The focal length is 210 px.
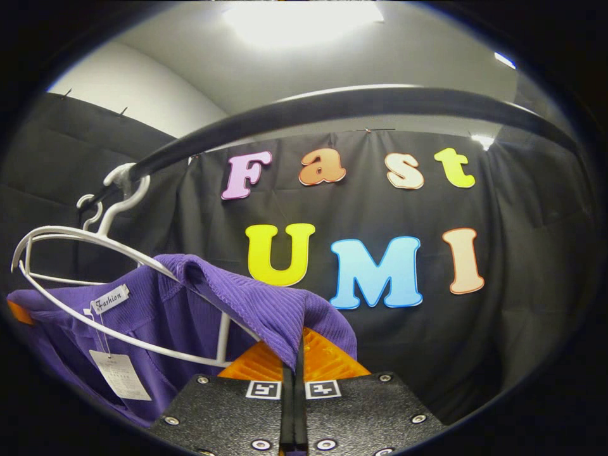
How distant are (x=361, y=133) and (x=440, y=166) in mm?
490

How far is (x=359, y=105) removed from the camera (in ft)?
0.268

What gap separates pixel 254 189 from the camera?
1.043 metres

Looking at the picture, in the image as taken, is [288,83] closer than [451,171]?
No

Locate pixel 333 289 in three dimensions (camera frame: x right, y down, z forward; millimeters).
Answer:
(116, 269, 742)

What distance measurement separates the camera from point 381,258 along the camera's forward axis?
0.738 metres

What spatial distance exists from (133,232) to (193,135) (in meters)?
1.087

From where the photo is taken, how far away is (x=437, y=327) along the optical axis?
0.559 meters

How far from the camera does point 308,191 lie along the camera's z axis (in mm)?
962

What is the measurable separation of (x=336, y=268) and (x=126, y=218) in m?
1.096

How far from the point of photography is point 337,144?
1.027m

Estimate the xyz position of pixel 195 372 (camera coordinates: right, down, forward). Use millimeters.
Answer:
(-98, 150, 119)

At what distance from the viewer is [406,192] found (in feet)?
2.670

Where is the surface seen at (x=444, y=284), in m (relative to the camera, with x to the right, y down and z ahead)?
(0.549, 0.240, 0.621)

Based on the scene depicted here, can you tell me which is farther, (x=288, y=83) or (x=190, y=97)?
(x=288, y=83)

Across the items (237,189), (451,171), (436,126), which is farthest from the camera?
(436,126)

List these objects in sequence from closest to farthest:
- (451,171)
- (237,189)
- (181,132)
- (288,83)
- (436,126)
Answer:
(451,171) → (237,189) → (181,132) → (288,83) → (436,126)

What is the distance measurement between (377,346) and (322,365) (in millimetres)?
710

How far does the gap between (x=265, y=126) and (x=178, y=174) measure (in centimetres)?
138.8

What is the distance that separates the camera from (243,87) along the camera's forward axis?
5.842 ft

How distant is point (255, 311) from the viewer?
105 millimetres

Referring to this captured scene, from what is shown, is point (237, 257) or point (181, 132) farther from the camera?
point (181, 132)

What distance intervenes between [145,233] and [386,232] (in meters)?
1.212
